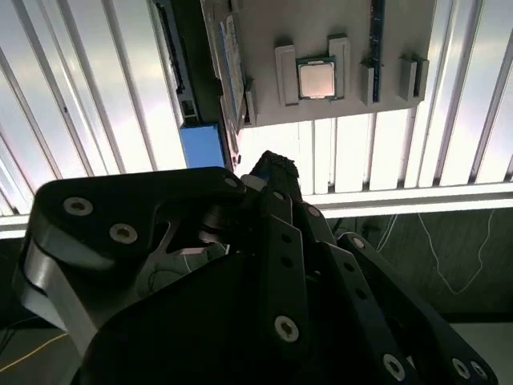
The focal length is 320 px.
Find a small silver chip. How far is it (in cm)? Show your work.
Position in the image: (317, 72)
Edge pixels: (316, 61), (317, 98)
Apparent size = √((317 − 316)² + (98 − 61)²) = 37 px
Actual size ≈ 3.2 cm
Depth = focal length × actual size ÷ apparent size = 320 × 3.2 ÷ 37 = 27.7 cm
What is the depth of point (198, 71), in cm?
15.8
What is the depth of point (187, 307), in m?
0.067
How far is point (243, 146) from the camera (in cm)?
34.8
